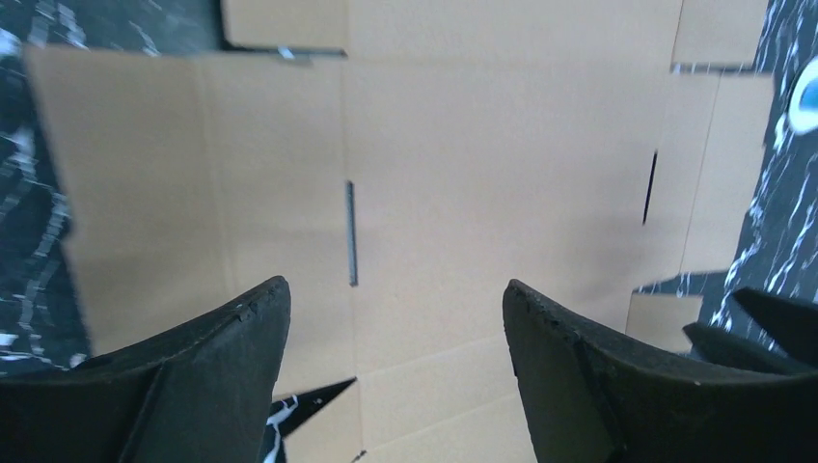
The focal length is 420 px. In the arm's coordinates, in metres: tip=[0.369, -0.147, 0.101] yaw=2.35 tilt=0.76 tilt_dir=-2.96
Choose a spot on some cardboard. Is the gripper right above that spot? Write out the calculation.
Cardboard: at (720, 23)
Spot straight below the gripper: (323, 231)
Gap right in the image ≈ 0.323 m
Gap up in the image ≈ 0.131 m
Image right, in the arm's axes = (cos(yaw), sin(yaw)) = (cos(2.35), sin(2.35)) = (-0.703, 0.711)
Image up, in the arm's axes = (-sin(yaw), cos(yaw)) = (-0.711, -0.703)
Move = gap right * image right + gap up * image up = 0.323 * (-0.703, 0.711) + 0.131 * (-0.711, -0.703) = (-0.320, 0.138) m
Target = tip + move = (0.369, -0.147) + (-0.320, 0.138) = (0.049, -0.009) m
Distance to move = sqrt((-0.320)^2 + 0.138^2) = 0.348 m
Lined up (within 0.02 m)? 0.348 >= 0.02, so no
